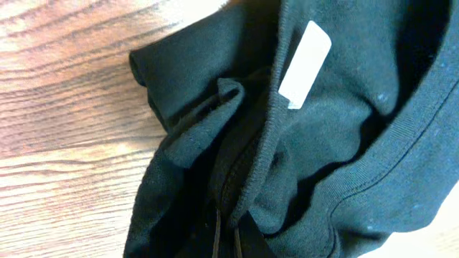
1. Sanity check: how long is the white tag really? Answer in mm. Digits only.
49
2. Depth of the white tag from the viewer? Answer in mm. Digits only.
140
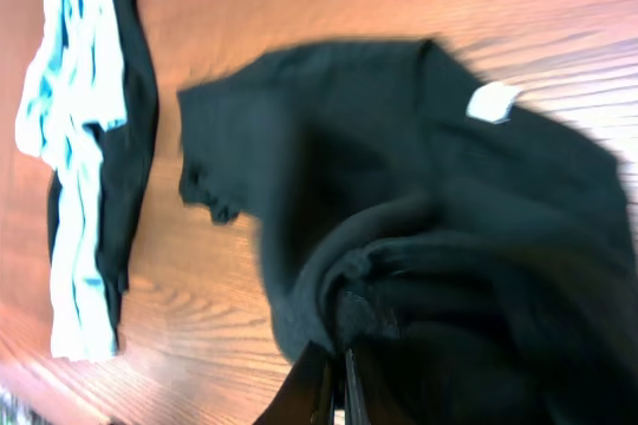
3. Depth of the black garment at pixel x=127, y=142 from the viewer? Answer in mm. Digits only.
518
